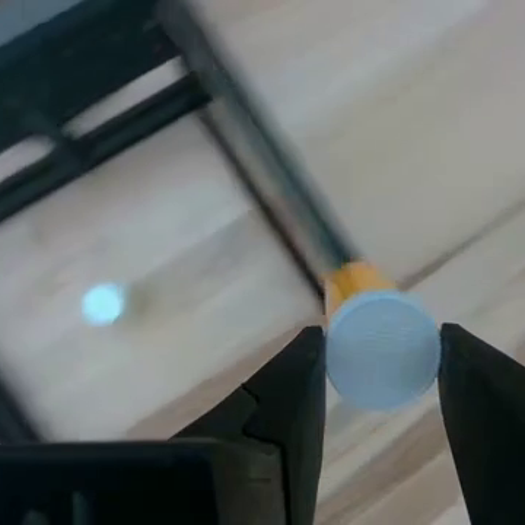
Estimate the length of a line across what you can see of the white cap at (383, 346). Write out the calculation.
Physical size ≈ 2.6 cm
Edges: (383, 290), (383, 409)
Apparent size = 409 − 290 = 119 px
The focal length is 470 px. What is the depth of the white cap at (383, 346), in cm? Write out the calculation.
Depth = focal length × physical size ÷ apparent size = 470 × 2.6 ÷ 119 = 10.3 cm
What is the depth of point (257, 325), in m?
0.386
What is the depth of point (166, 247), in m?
0.380
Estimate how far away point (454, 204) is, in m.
0.262
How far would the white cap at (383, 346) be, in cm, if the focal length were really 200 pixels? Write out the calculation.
Depth = focal length × physical size ÷ apparent size = 200 × 2.6 ÷ 119 = 4.4 cm
